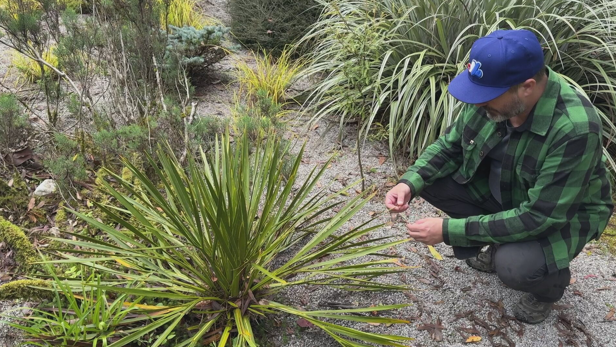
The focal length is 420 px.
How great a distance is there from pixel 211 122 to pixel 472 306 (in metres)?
2.11

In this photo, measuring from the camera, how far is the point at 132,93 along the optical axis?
322 cm

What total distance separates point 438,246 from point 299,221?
850 mm

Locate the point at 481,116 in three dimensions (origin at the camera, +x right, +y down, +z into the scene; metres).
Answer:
(0.80, -0.26, 1.93)

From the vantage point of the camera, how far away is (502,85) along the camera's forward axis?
5.10ft

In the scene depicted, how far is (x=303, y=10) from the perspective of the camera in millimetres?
5092

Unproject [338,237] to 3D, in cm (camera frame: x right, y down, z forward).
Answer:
(14, 30, 200)

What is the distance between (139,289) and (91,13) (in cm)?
470

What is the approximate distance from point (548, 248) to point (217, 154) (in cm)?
158

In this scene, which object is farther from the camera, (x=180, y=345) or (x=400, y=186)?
(x=400, y=186)

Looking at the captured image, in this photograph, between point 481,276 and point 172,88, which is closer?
point 481,276

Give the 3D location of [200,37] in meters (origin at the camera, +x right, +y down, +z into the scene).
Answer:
(-1.05, -1.33, 4.12)

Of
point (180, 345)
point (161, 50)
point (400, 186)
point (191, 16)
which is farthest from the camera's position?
point (191, 16)

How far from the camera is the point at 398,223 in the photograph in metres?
2.68

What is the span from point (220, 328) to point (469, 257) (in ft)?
3.99

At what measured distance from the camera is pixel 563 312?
204 centimetres

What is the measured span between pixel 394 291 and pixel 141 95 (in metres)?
2.38

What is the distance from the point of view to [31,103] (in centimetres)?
364

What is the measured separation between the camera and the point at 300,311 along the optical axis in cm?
175

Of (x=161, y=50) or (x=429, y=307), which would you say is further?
(x=161, y=50)

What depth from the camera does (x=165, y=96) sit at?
133 inches

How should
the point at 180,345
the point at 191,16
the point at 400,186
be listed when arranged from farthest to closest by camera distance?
the point at 191,16 > the point at 400,186 > the point at 180,345

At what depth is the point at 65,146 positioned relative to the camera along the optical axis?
2.68 metres
